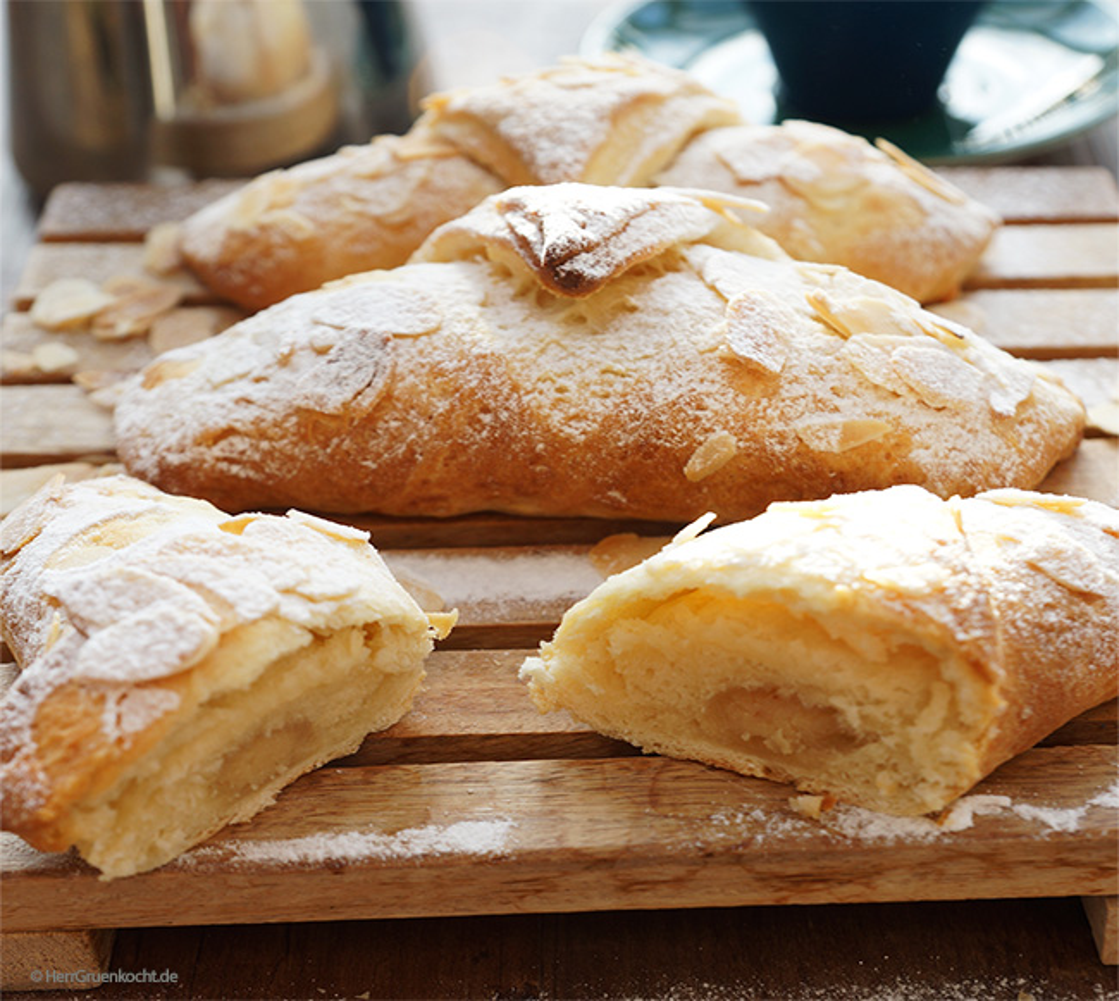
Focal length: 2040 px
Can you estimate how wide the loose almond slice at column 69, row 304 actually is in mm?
9 millimetres
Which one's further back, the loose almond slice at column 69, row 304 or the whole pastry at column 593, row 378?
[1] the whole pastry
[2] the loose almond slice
2
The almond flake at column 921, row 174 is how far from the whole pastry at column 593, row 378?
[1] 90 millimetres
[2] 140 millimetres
1
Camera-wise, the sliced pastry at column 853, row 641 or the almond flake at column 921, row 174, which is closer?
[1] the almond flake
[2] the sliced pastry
2
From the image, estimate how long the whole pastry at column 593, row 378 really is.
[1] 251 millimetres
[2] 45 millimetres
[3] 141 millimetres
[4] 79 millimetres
3
